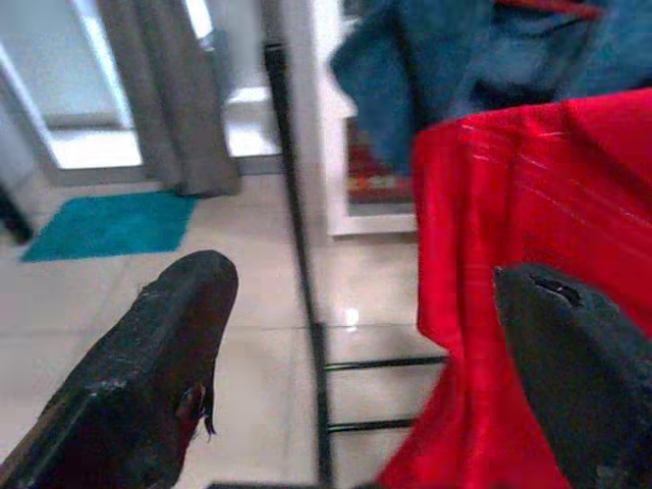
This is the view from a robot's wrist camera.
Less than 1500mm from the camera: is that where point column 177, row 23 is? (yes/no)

yes

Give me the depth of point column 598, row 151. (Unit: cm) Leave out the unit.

19.1

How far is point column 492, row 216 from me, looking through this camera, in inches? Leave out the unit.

10.0

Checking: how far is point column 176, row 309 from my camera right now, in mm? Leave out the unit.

71

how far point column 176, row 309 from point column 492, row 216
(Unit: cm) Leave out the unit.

22.4

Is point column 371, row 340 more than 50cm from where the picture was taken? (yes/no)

yes

